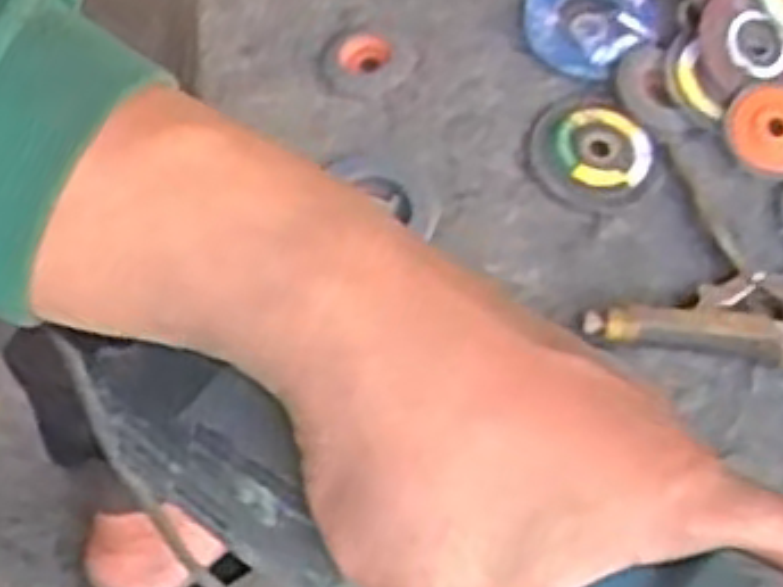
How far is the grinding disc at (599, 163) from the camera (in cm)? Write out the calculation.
Edge pixels: (524, 156), (658, 156)
Physical span ≈ 9.8 cm
Apparent span = 658 - 524 = 134 px
Focal length ≈ 1420 px
Depth = focal length · physical span / apparent span = 1420 · 9.8 / 134 = 103.9 cm
